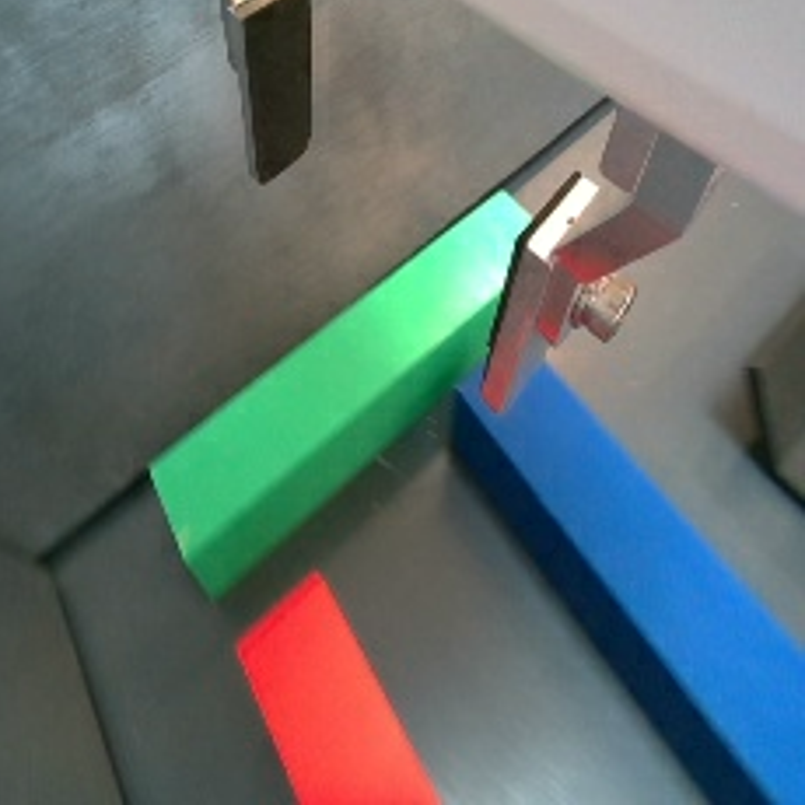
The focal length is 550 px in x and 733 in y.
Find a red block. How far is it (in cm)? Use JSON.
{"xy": [337, 736], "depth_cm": 15.0}
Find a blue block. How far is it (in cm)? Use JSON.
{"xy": [708, 666], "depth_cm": 17.7}
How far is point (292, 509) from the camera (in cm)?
24.1
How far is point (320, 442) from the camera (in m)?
0.227
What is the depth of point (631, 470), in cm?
21.0
